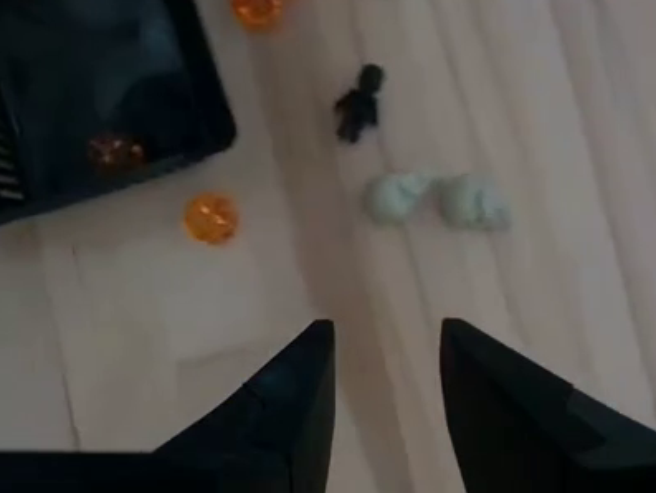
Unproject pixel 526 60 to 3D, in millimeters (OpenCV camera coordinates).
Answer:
(94, -88, 255)

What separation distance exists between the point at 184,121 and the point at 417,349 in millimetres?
148

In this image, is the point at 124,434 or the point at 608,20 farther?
the point at 608,20

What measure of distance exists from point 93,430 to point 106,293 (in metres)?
0.06

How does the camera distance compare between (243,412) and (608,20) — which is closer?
(243,412)

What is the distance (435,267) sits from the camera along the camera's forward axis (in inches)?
9.67

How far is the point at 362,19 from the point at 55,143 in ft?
0.50

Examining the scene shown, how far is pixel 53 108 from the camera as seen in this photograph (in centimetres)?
24.6

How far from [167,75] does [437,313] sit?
0.16 meters

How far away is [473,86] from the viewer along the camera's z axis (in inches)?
9.98

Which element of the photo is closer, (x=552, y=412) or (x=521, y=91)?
(x=552, y=412)

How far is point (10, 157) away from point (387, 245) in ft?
0.56

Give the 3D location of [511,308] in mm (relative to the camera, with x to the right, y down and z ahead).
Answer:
(84, 28, 245)

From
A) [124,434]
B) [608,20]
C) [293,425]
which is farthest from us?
[608,20]

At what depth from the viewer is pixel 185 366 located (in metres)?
0.24

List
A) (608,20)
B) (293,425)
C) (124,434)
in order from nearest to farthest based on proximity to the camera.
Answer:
(293,425)
(124,434)
(608,20)

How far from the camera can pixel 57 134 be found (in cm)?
24.4

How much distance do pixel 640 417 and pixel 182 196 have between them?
0.23 metres

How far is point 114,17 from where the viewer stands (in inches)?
9.86

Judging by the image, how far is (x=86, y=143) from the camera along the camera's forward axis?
24.3cm

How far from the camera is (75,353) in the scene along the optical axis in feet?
0.78

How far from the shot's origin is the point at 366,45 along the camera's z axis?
0.25 meters

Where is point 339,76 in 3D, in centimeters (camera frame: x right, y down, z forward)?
(0.5, -7.9, 25.2)
